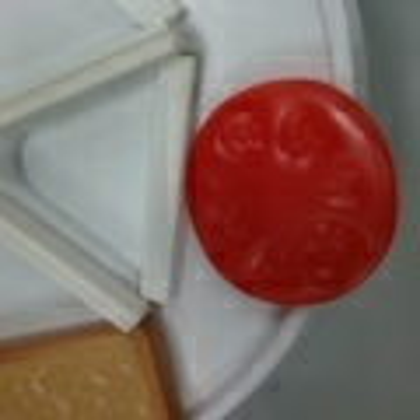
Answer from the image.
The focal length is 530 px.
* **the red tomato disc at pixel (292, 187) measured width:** 6.3 centimetres.
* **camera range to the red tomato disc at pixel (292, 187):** 15.6 centimetres.
